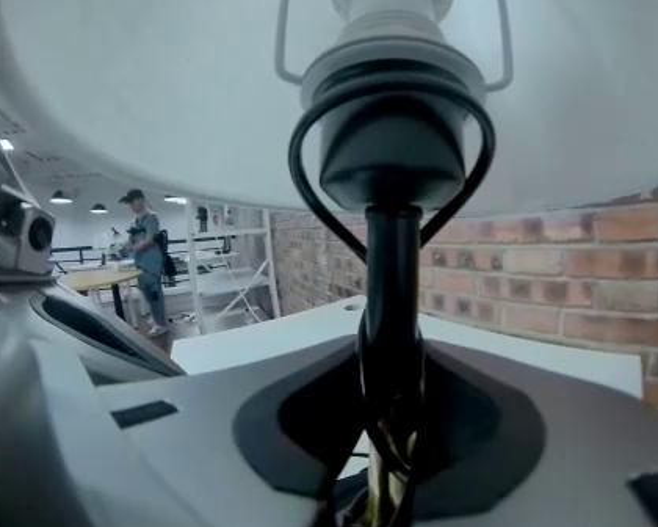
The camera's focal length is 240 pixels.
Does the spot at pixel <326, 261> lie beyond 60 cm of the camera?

yep

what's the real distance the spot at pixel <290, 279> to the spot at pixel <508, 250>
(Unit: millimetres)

1418 mm

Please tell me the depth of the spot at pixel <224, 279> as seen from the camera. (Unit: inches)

85.0 in

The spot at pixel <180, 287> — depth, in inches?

160.1 in

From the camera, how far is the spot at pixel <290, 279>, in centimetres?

165.2 cm

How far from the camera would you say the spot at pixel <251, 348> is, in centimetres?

56.9 cm

